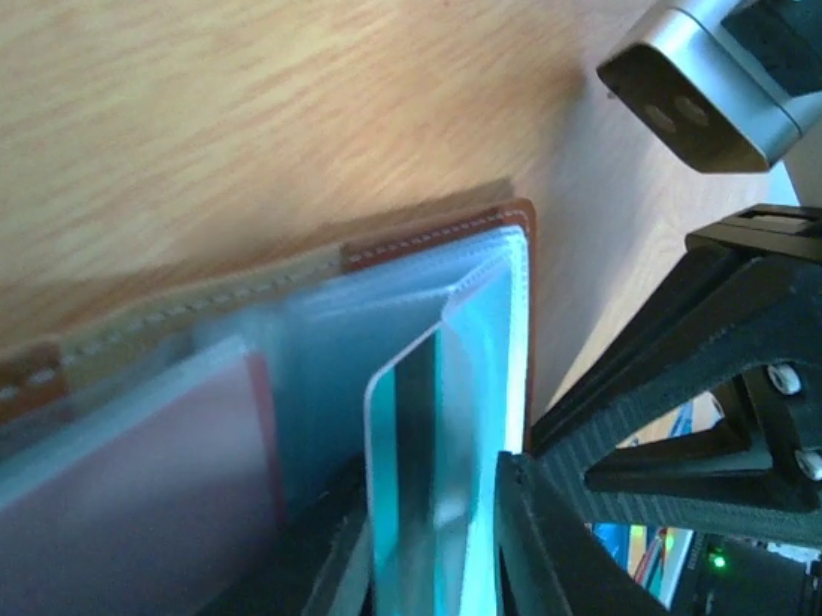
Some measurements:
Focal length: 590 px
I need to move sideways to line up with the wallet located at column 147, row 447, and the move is 3.3 cm to the left.
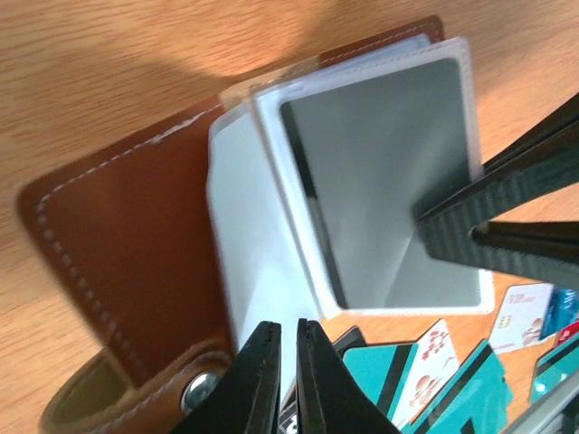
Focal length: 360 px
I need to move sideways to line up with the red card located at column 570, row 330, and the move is 23.5 cm to the right.
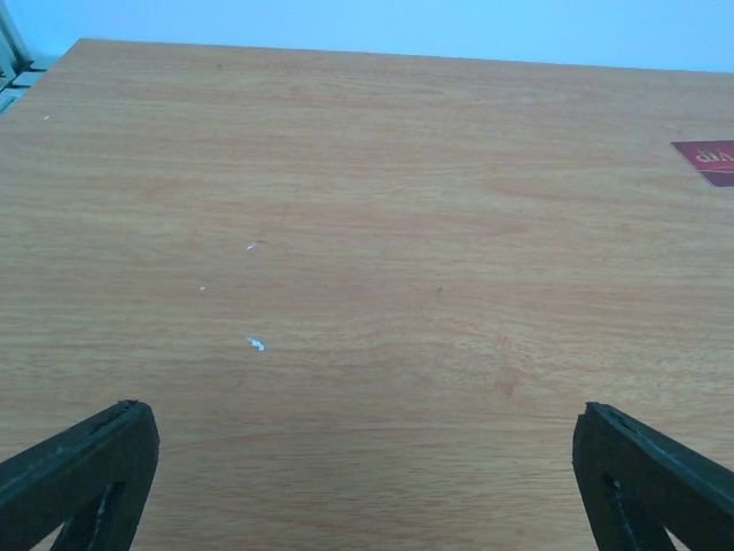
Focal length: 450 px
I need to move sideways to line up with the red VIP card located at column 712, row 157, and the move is 25.0 cm to the right.
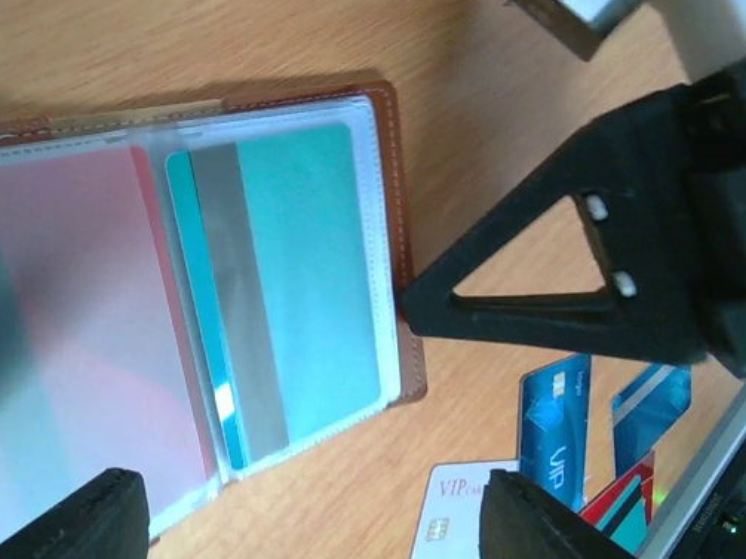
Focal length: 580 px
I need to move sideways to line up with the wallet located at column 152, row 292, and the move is 3.7 cm to the left.
